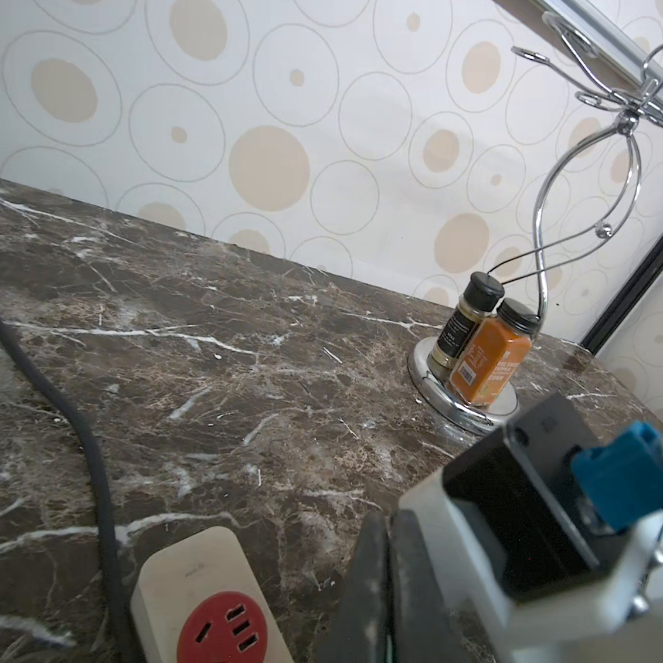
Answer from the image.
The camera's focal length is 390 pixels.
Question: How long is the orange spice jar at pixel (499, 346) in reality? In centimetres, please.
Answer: 11.3 centimetres.

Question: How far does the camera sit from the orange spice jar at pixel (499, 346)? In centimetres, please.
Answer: Around 39.1 centimetres.

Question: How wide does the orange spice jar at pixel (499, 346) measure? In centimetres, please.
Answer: Probably around 5.4 centimetres.

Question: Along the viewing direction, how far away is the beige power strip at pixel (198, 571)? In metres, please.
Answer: 0.188 metres.

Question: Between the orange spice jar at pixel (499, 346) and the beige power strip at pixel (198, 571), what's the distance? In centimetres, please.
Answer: Looks like 29.8 centimetres.

